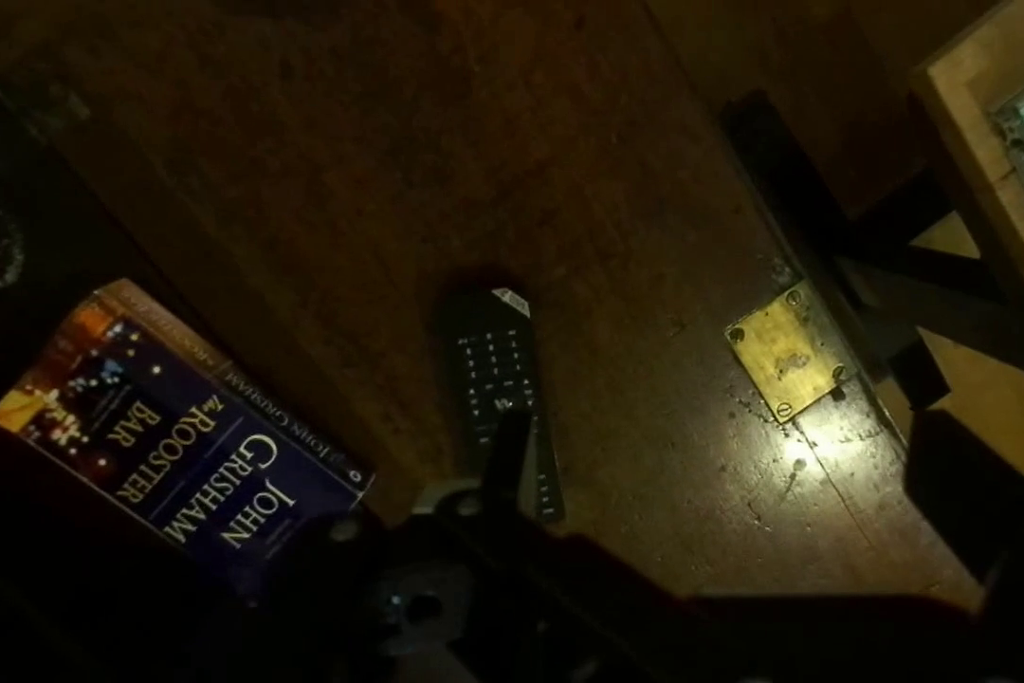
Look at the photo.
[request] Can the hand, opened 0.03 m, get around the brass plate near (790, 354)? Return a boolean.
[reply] False
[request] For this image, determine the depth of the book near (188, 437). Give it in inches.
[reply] 16.4 in.
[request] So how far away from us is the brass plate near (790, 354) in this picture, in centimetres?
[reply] 47.3 cm.
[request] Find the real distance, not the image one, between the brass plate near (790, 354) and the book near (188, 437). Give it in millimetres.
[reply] 384 mm.
